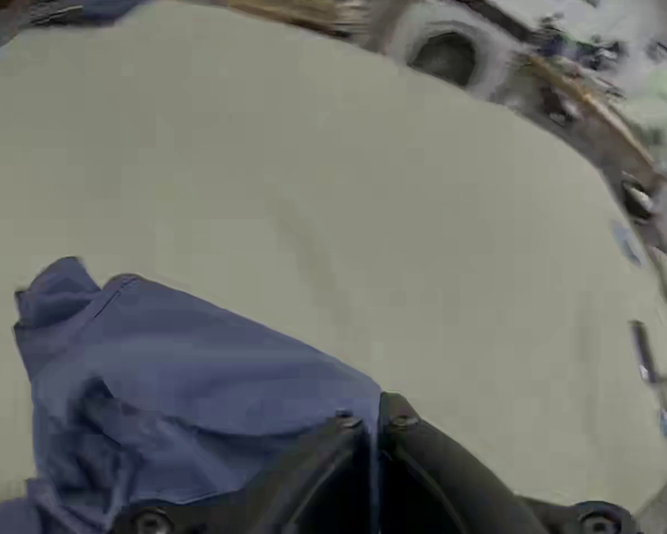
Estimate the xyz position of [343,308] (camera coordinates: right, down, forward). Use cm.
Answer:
(1.0, 4.1, 30.8)

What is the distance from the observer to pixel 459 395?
0.987 feet

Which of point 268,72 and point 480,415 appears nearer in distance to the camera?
point 480,415

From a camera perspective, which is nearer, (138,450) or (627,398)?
(138,450)

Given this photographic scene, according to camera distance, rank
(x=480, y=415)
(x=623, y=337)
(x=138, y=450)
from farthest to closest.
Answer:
(x=623, y=337)
(x=480, y=415)
(x=138, y=450)

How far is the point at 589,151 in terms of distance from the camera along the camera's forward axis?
3.448m

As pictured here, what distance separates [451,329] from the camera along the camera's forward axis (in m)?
0.339

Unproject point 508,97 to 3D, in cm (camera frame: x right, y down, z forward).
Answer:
(89.0, -88.8, 133.0)

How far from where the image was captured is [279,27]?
0.621 metres

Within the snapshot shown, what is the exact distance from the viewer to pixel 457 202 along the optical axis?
0.462 meters

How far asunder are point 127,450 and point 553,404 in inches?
18.23

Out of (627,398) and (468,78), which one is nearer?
(627,398)

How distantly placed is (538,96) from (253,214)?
4793 mm

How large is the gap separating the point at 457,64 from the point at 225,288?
4.855 feet

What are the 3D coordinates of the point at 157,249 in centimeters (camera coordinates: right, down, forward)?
(-16.3, -1.5, 26.8)

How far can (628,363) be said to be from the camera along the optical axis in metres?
0.427

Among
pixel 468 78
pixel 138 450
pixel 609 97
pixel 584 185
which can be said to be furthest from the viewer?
pixel 609 97

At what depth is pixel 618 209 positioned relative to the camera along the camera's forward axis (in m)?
0.831

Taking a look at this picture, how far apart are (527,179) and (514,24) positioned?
97.7 centimetres

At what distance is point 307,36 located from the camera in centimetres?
64.0

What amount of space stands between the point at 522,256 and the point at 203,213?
1.521 ft

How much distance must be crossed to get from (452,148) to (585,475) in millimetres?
606

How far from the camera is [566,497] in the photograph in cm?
26.5
